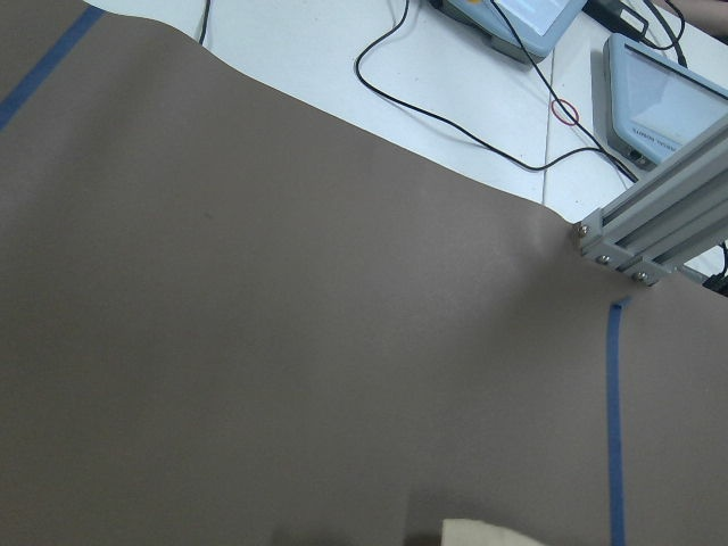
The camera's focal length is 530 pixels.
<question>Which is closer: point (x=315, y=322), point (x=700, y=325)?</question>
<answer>point (x=315, y=322)</answer>
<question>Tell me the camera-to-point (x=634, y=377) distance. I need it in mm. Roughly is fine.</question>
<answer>357</answer>
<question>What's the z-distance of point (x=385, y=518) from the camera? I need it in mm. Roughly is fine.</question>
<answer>259</answer>
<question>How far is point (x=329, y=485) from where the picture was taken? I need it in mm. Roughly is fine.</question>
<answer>257</answer>
